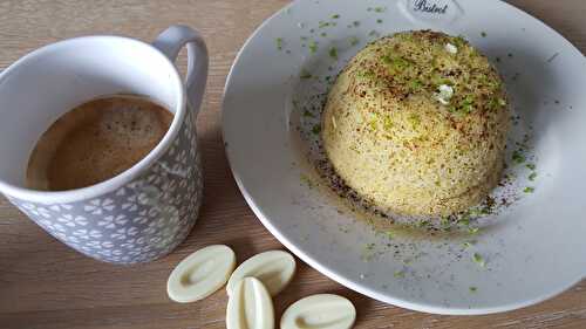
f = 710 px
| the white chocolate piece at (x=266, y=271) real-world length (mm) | 30 |
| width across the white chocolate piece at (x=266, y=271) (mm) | 19 |
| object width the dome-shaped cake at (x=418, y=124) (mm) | 89 |
